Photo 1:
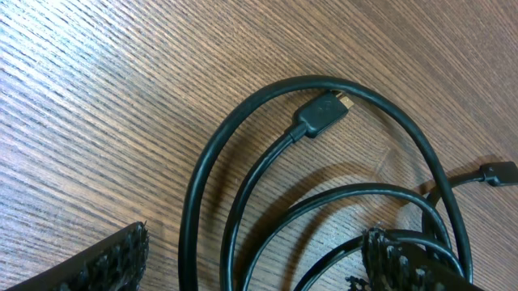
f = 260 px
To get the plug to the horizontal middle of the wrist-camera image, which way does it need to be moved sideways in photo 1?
left
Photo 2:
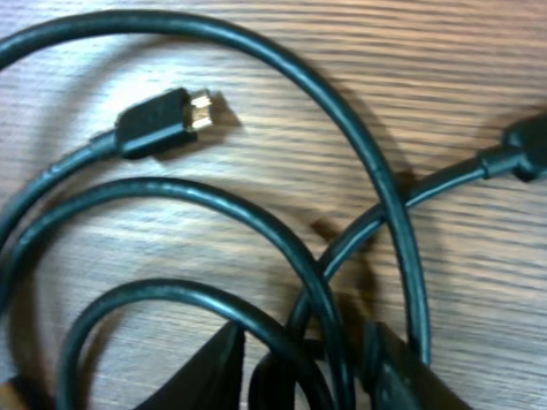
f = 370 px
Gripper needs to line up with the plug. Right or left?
left
